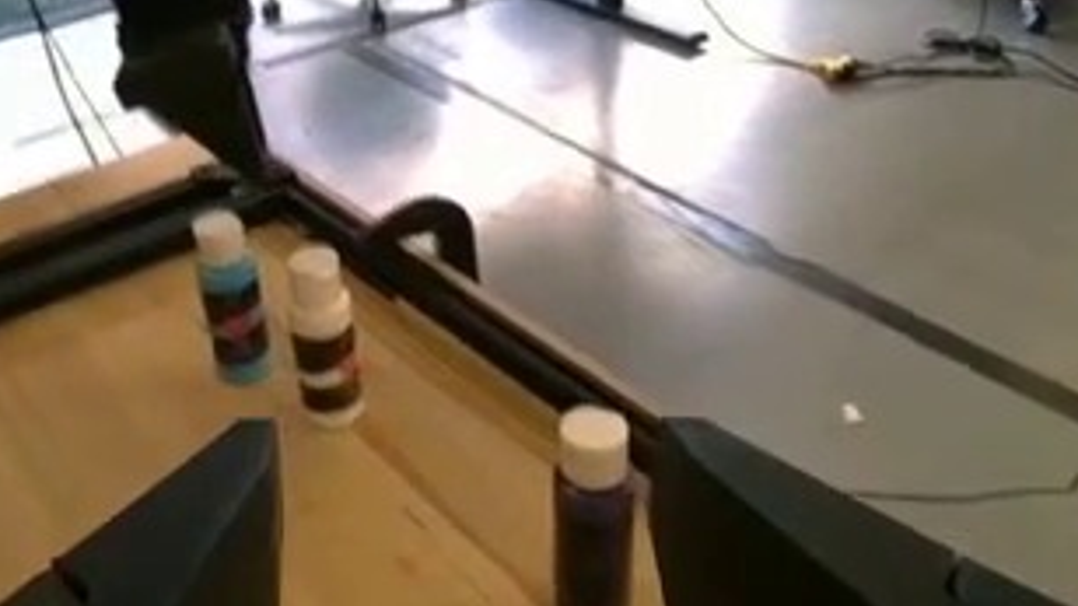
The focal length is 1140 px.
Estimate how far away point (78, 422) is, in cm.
64.8
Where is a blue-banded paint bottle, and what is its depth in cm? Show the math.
Location: (232, 303)
Endpoints: (217, 210), (246, 383)
Size in pixels = sqrt((246 - 217)^2 + (383 - 210)^2) = 175 px
Real size ≈ 10.4 cm
Depth = focal length * real size / size in pixels = 1140 * 10.4 / 175 = 67.7 cm
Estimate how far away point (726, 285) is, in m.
2.222
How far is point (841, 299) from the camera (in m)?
2.150
